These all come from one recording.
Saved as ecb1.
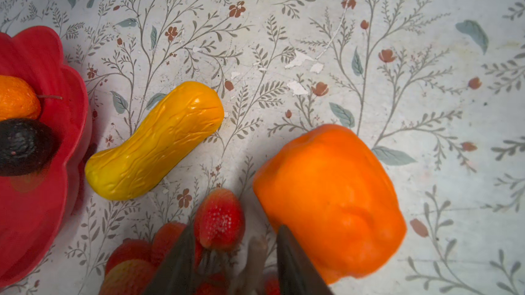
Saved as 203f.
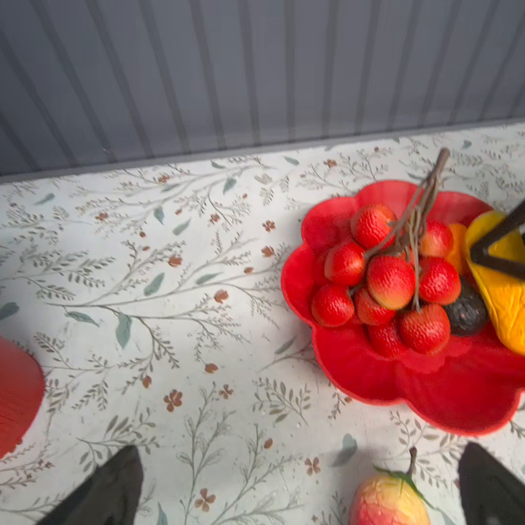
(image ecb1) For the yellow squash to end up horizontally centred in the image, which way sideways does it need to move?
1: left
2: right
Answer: 2
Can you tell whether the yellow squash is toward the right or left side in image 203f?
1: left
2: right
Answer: 2
